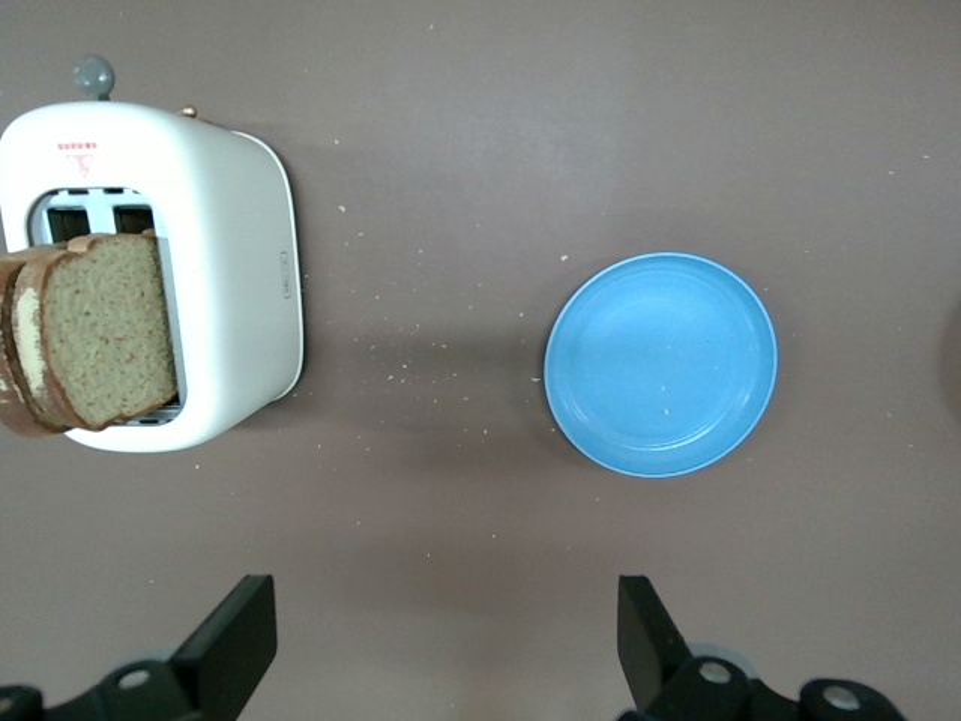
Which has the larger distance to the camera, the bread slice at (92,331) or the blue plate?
The blue plate
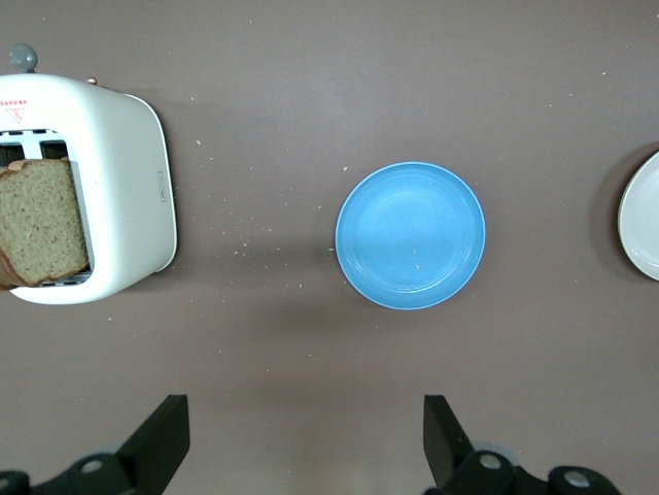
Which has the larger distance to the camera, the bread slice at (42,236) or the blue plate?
The blue plate
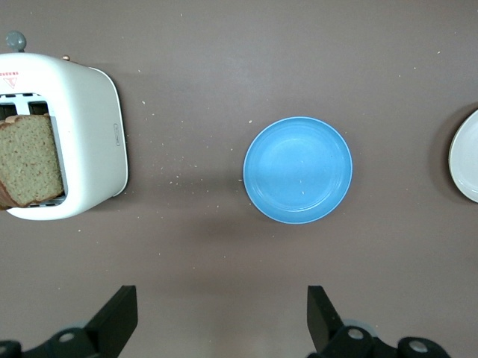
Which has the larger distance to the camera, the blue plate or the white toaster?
The blue plate
